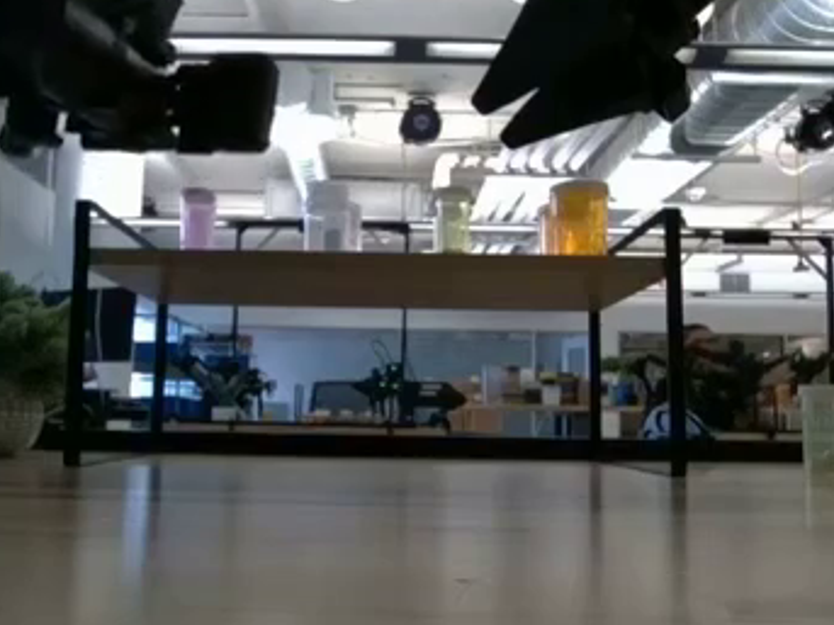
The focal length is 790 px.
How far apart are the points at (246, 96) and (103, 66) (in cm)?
8.6
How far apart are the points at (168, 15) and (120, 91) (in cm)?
7.7
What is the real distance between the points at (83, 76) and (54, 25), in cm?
3.9
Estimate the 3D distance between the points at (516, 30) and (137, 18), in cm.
24.0
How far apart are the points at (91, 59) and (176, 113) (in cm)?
8.6
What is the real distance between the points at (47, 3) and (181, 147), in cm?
14.3
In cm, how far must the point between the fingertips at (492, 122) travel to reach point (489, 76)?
3.0
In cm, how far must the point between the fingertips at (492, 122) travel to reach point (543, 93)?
3.8
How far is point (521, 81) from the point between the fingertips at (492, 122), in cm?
3.8
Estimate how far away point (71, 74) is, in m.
0.430
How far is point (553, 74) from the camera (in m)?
0.373
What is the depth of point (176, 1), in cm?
51.5
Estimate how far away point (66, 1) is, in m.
0.407
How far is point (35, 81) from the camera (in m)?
0.396
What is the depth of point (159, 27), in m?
0.494
